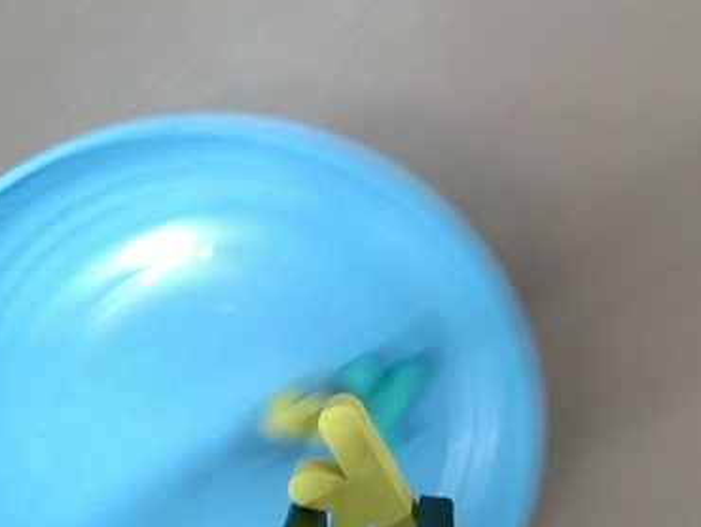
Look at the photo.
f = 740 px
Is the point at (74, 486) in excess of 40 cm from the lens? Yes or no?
No.
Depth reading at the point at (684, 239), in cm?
~24.7 cm.
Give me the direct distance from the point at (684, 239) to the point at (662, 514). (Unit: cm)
~10.2 cm.
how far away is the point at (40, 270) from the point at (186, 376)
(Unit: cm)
~5.4 cm.
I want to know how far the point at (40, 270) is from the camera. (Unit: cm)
~22.9 cm.
